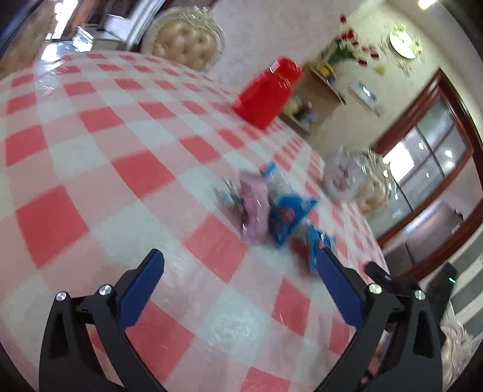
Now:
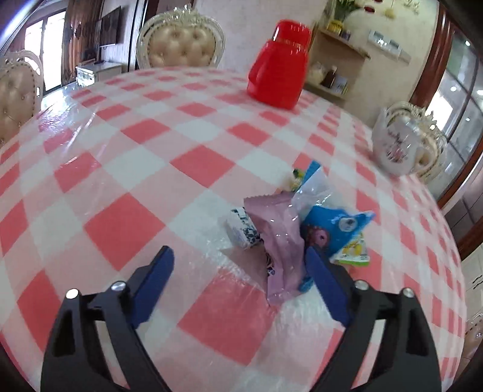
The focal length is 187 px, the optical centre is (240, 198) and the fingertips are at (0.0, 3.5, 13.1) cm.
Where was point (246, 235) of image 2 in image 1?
[231, 196]
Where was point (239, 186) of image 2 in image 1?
[223, 170]
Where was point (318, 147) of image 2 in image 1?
[278, 162]
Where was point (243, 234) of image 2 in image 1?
[229, 196]
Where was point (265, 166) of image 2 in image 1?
[240, 163]
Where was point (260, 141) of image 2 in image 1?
[237, 146]
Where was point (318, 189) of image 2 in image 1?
[280, 180]
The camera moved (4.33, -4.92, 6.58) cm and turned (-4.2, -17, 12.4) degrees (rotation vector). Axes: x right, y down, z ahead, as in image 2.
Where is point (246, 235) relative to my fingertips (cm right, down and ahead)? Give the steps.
Match in image 1: (231, 196)
Lens distortion: small
With the camera's turn undone = (231, 196) rotated by (4.2, 17, -12.4) degrees = (285, 178)
Shift in y = 178 - 235 = -57 px
Pixels from centre = 178 - 198 = -20 px
Depth = (focal length * move down - pixels from centre * move ahead) / shift = (187 * (-4.92) - (-20) * 6.58) / (-57) = (-920.04 - (-131.6)) / (-57) = -788.44 / (-57) = 13.8 cm
Right of the camera = (x - centre x) * depth / focal length = (246 - 240) * 13.8 / 187 = 0.4 cm
Down from the camera = (y - centre y) * depth / focal length = (235 - 198) * 13.8 / 187 = 2.7 cm
Offset = (right, down, depth) - fingertips = (0.4, 2.7, 13.8) - (0.0, 3.5, 13.1) = (0.4, -0.8, 0.7) cm
Between the fingers? maybe
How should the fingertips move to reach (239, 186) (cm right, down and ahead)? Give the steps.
Match in image 1: (223, 170)
Lens distortion: small
With the camera's turn undone = (223, 170) rotated by (4.2, 17, -12.4) degrees = (271, 154)
Shift in x = 271 - 239 = 32 px
Pixels from centre = 271 - 240 = 31 px
Depth = (focal length * move right - pixels from centre * move ahead) / shift = (187 * 4.33 - 31 * 6.58) / 32 = (809.71 - 203.98) / 32 = 605.73 / 32 = 18.9 cm
Right of the camera = (x - centre x) * depth / focal length = (239 - 240) * 18.9 / 187 = -0.1 cm
Down from the camera = (y - centre y) * depth / focal length = (186 - 198) * 18.9 / 187 = -1.2 cm
Offset = (right, down, depth) - fingertips = (-0.1, -1.2, 18.9) - (0.0, 3.5, 13.1) = (-0.1, -4.7, 5.8) cm
Between the fingers? no
